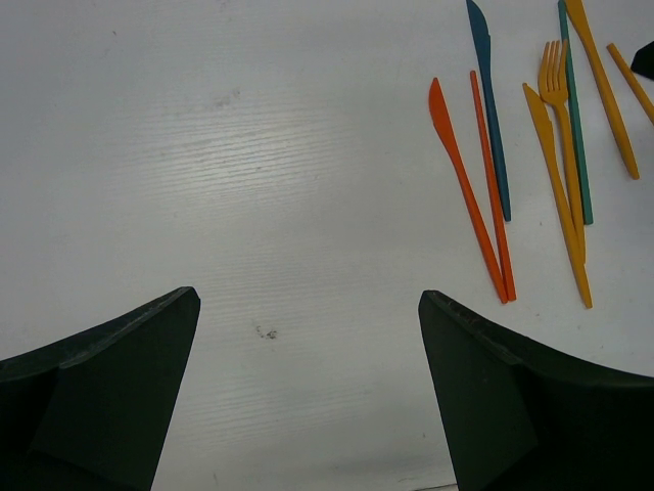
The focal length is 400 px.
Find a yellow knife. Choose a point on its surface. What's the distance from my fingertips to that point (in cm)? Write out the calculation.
Where the fingertips would meet: pixel (307, 297), depth ≈ 14.9 cm
Yellow knife: pixel (536, 106), depth ≈ 31.9 cm
Ahead = object depth - fingertip depth = 31.9 - 14.9 = 17.0 cm
Right of the fingertips ≈ 17.9 cm
Down from the fingertips ≈ -13.4 cm
Total distance = √(ahead² + right² + down²) = √(17.0² + 17.9² + (-13.4)²) = 28.1 cm
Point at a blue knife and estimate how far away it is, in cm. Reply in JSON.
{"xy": [477, 23], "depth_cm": 32.1}
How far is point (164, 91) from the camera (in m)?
0.309
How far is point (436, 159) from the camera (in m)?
0.315
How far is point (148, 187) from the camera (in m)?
0.306
